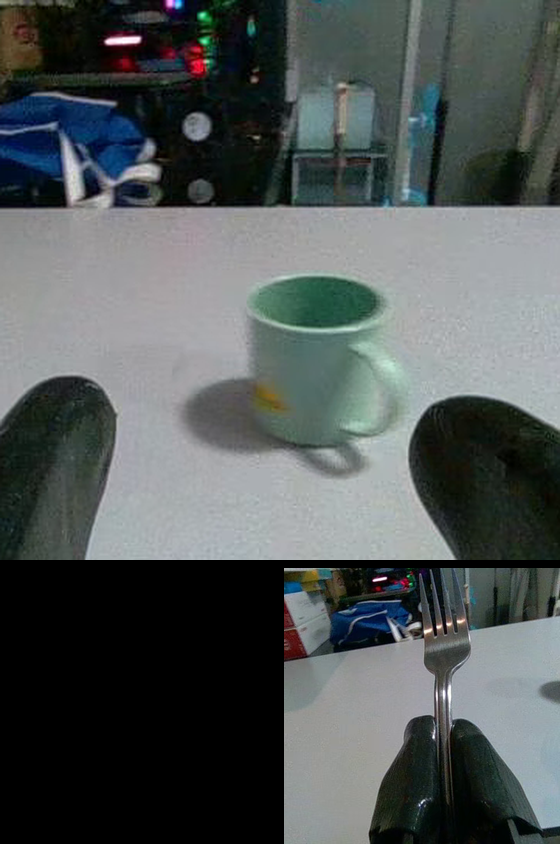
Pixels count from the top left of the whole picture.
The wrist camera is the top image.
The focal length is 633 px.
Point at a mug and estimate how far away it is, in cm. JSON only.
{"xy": [318, 357], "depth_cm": 33.2}
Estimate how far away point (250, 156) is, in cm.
112.9
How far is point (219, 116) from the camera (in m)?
1.051
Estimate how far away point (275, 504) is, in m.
0.323
